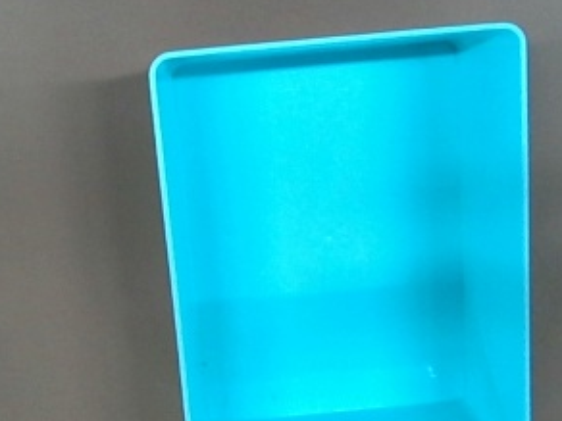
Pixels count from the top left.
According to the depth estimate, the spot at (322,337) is sixty-two centimetres from the camera.
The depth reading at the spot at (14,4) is fifty-four centimetres.
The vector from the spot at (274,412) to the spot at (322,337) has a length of eight centimetres.
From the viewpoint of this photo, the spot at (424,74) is fifty-nine centimetres away.
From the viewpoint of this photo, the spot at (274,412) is sixty-three centimetres away.
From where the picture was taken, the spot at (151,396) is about sixty-two centimetres away.
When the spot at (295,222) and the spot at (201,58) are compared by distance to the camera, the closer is the spot at (201,58).
